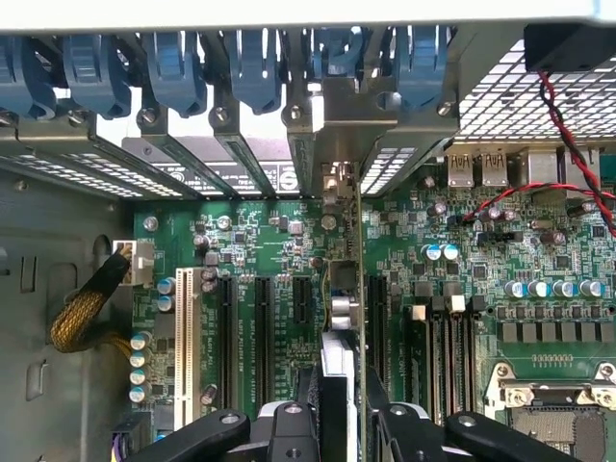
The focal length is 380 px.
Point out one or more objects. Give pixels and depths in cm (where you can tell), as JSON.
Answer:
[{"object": "gpu", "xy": [339, 317]}, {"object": "processor socket", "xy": [554, 405], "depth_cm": 20.2}]

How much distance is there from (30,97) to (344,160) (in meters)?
0.093

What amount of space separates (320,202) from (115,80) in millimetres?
133

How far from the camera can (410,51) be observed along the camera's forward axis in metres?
0.090

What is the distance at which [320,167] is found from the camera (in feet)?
0.481

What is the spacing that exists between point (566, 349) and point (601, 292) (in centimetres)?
3.6

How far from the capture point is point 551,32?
3.05 inches

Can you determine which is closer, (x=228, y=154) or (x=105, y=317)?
(x=228, y=154)

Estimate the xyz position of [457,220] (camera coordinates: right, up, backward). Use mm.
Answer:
(79, 8, -197)

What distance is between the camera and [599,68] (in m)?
0.111

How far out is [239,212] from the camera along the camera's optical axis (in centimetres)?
21.4

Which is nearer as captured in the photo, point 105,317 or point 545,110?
point 545,110

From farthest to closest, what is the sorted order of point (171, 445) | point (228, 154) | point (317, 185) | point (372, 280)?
point (372, 280) > point (317, 185) > point (228, 154) > point (171, 445)

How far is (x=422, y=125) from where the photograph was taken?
0.346 feet

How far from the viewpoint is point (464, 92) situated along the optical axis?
125mm

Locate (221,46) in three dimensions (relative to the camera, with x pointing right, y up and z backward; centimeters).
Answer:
(-2.2, 4.8, -9.6)

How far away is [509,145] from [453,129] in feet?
0.317

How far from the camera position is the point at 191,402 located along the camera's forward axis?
19.5 centimetres
